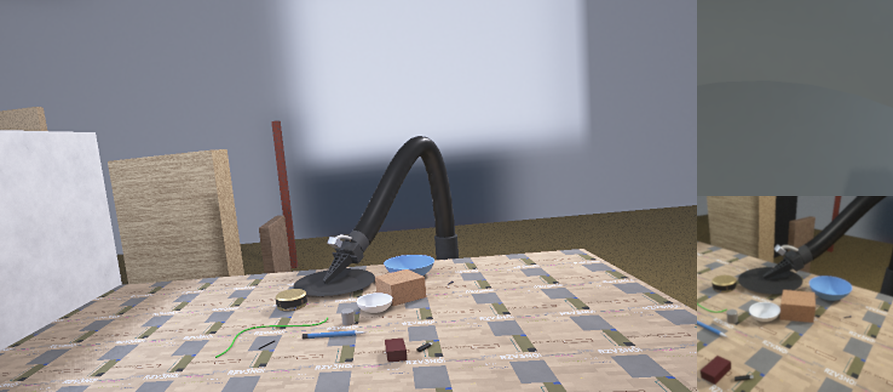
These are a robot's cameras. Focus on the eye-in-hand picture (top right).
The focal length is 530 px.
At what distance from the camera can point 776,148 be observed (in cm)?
13.5

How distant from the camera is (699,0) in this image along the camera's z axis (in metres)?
0.164

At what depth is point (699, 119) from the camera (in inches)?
5.60

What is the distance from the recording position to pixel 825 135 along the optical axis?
0.137m

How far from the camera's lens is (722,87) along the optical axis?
0.150m

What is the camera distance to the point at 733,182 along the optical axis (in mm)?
128
